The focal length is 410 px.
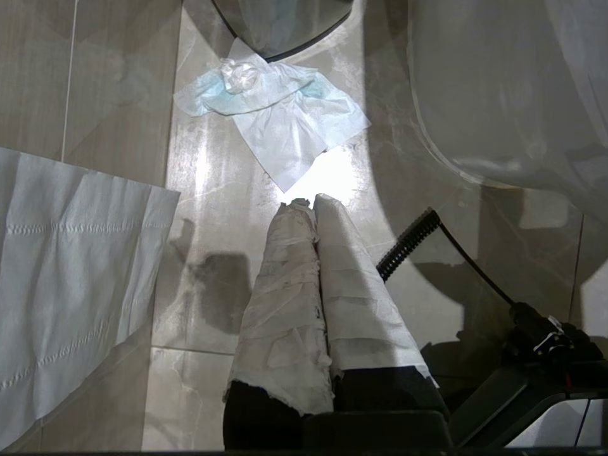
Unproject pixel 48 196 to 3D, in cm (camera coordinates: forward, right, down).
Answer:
(13.6, -9.0, -1.1)

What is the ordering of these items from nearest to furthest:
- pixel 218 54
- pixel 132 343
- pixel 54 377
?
pixel 54 377 < pixel 132 343 < pixel 218 54

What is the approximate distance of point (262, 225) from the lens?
0.582m

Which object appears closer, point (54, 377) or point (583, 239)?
point (54, 377)

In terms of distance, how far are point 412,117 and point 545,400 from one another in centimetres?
39.1

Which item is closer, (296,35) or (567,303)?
(296,35)

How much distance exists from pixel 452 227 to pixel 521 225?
96mm

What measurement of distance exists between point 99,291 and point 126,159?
277mm

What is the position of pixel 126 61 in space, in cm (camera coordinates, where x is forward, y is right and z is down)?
(40.1, -18.1, -16.9)

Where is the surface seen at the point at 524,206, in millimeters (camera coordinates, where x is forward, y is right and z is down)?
(602, 310, -29)

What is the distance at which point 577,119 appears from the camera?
0.908ft

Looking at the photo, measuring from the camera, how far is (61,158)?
0.980 feet

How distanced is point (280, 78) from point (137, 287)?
41.4 centimetres

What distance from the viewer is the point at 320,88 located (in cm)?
58.3

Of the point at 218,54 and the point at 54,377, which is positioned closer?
the point at 54,377

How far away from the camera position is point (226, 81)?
1.863 feet

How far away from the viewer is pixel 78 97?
316 mm

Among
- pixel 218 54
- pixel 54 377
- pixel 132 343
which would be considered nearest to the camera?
pixel 54 377

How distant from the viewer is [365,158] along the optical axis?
593mm

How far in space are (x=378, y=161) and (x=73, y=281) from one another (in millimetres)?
492

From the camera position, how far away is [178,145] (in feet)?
1.877

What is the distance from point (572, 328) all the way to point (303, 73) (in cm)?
46.9

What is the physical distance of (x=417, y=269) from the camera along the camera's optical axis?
0.601m
